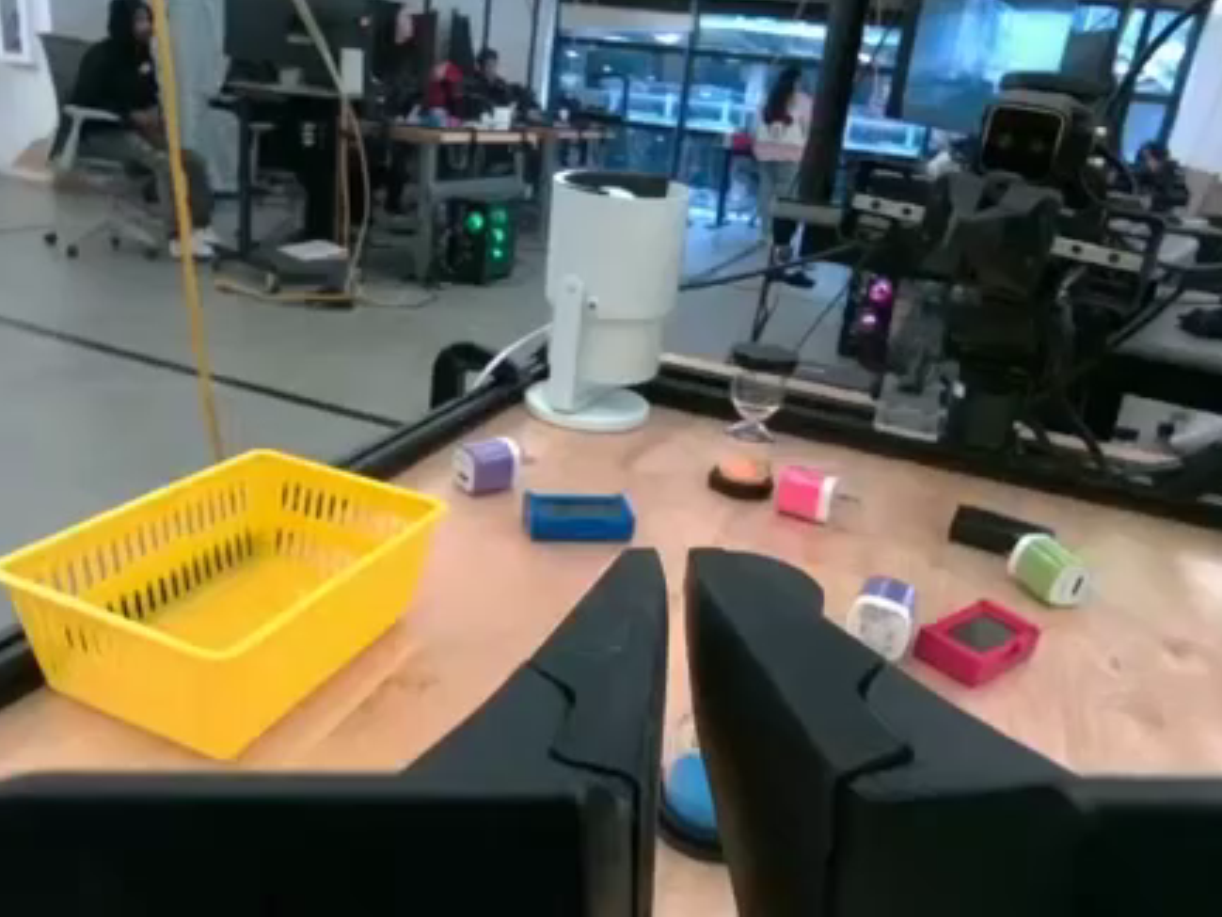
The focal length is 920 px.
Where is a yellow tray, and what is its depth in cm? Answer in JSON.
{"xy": [201, 602], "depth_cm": 41.8}
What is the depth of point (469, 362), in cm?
76.7
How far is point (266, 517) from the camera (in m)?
0.457
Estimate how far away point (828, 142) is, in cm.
118.3
